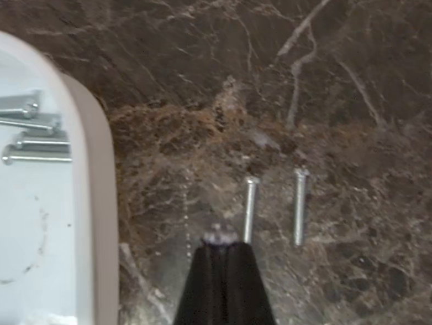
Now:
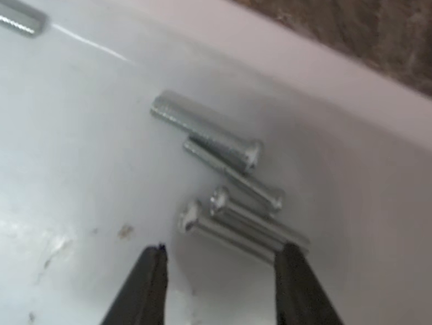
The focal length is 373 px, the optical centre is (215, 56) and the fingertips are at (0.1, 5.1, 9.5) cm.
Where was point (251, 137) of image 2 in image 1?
[29, 98]
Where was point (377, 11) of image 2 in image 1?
[77, 0]
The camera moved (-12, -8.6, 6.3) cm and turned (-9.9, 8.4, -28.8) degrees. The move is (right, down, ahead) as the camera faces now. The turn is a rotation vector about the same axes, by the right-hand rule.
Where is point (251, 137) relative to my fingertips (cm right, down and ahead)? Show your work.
Match in image 1: (29, 98)
Lens distortion: small
Corrected for the turn = (29, 98) rotated by (9.9, -8.4, 28.8) degrees = (-27, -83)
Parallax in x = -27 - 251 = -278 px
Pixels from centre = -27 - 215 = -242 px
Depth = (focal length · move right - pixels from centre · move ahead) / parallax = (373 · (-12) - (-242) · 6.3) / (-278) = (-4476 - (-1524.6)) / (-278) = -2951.4 / (-278) = 10.6 cm
Right of the camera ≈ 1.0 cm
Down from the camera ≈ 2.1 cm
From the fingertips = (right, down, depth) - fingertips = (1.0, 2.1, 10.6) - (0.1, 5.1, 9.5) = (0.9, -3.0, 1.1) cm
Between the fingers? no
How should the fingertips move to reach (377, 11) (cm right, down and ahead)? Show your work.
Match in image 1: (77, 0)
Lens distortion: small
Corrected for the turn = (77, 0) rotated by (9.9, -8.4, 28.8) degrees = (71, -155)
Parallax in x = 71 - 377 = -306 px
Pixels from centre = 71 - 215 = -144 px
Depth = (focal length · move right - pixels from centre · move ahead) / parallax = (373 · (-12) - (-144) · 6.3) / (-306) = (-4476 - (-907.2)) / (-306) = -3568.8 / (-306) = 11.7 cm
Right of the camera = (x - centre x) · depth / focal length = (377 - 215) · 11.7 / 373 = 5.1 cm
Down from the camera = (y - centre y) · depth / focal length = (11 - 56) · 11.7 / 373 = -1.4 cm
From the fingertips = (right, down, depth) - fingertips = (5.1, -1.4, 11.7) - (0.1, 5.1, 9.5) = (5.0, -6.5, 2.2) cm
Between the fingers? no
